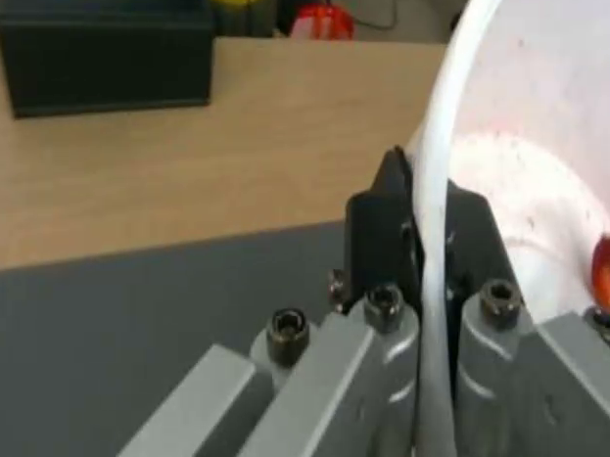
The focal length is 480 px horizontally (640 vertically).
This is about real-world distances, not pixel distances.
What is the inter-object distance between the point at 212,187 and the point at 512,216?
0.390m

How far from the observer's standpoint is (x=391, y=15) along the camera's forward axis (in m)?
2.451

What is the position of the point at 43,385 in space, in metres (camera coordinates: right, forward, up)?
(-0.202, 0.404, -0.091)

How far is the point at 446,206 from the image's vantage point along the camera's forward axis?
4.72 inches

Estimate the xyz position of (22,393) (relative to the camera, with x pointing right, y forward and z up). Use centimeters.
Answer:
(-21.4, 39.8, -9.4)

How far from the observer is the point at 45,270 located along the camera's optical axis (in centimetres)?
45.2

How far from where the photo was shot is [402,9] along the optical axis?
8.249 ft

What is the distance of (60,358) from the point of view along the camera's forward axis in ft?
1.365

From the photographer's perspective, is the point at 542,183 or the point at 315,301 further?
the point at 315,301

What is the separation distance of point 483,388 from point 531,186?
0.136 meters

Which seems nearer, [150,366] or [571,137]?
[571,137]

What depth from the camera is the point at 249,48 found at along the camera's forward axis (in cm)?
67.2

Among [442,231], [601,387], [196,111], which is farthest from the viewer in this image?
[196,111]

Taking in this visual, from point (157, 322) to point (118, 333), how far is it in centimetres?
3.1

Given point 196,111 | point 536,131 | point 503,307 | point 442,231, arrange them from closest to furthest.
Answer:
point 503,307, point 442,231, point 536,131, point 196,111

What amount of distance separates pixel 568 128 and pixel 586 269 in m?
0.049

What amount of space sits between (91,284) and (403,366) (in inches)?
16.37

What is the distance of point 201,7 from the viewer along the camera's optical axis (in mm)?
534

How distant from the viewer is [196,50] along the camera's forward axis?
1.753 feet

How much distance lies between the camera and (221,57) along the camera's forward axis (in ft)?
2.136

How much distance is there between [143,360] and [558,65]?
14.48 inches

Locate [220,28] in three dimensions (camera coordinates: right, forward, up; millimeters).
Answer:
(-161, 934, 292)

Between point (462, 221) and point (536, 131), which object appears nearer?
point (462, 221)
